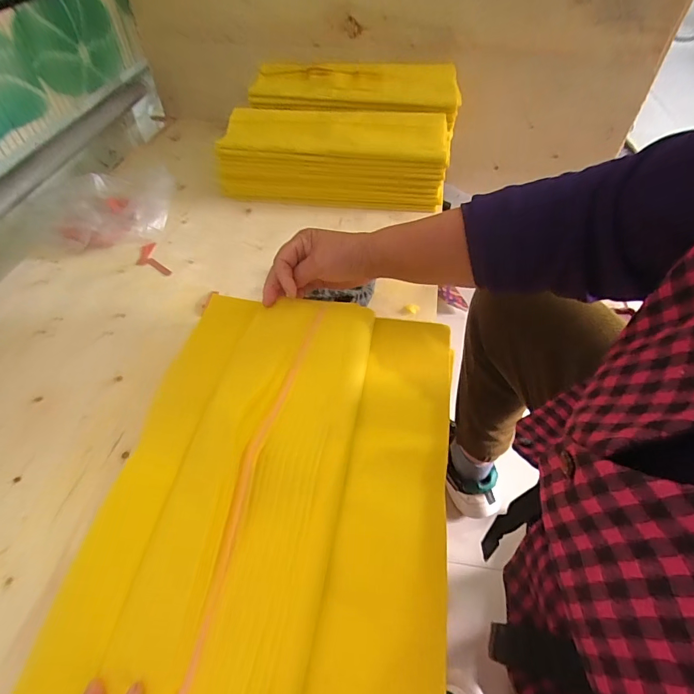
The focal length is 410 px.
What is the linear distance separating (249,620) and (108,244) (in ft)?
1.915

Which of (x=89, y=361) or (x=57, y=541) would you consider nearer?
(x=57, y=541)

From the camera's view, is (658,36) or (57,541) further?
(658,36)

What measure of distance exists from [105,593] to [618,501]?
0.333 metres

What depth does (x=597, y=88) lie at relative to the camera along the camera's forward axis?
799 mm

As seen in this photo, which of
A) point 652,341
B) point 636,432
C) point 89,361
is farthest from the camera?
point 89,361

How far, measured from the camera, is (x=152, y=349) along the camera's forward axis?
51.9cm

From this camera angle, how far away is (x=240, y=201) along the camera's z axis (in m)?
0.707

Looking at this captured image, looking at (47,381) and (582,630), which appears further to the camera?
(47,381)

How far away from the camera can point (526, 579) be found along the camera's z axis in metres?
0.358

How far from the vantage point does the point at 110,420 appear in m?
0.456

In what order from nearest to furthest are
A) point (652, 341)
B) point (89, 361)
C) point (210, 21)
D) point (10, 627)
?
1. point (652, 341)
2. point (10, 627)
3. point (89, 361)
4. point (210, 21)

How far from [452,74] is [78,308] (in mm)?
776

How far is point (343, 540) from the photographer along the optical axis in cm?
30.8

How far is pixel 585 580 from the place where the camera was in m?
0.225

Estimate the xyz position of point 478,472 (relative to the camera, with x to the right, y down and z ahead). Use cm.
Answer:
(23.9, 22.9, 73.8)

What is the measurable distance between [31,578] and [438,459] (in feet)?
1.233

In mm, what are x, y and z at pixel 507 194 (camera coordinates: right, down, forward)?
(157, -150, 397)

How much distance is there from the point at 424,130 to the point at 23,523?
2.484ft

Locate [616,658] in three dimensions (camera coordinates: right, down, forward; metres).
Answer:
(0.134, 0.155, 0.202)

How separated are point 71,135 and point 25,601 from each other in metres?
0.849

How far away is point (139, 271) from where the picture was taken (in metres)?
0.611

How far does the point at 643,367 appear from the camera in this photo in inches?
9.76
